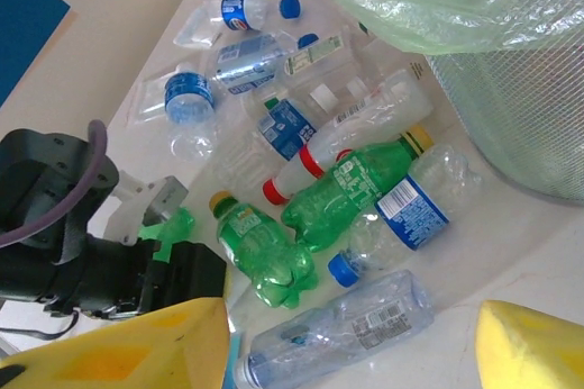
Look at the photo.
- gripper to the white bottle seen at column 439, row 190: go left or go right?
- Right
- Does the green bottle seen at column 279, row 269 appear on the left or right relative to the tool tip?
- Left
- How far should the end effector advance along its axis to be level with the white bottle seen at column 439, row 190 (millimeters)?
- 255 mm
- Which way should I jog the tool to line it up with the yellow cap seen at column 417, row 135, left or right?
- Right
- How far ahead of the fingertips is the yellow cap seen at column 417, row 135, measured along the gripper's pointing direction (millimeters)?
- 319 mm
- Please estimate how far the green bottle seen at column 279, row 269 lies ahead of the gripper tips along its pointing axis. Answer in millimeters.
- 253 mm
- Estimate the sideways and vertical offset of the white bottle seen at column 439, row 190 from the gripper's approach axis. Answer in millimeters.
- Right: 75 mm, down: 116 mm
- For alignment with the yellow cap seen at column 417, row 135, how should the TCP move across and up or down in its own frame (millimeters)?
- Right: 63 mm, down: 93 mm
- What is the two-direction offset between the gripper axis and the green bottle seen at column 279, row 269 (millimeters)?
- Left: 66 mm, down: 200 mm
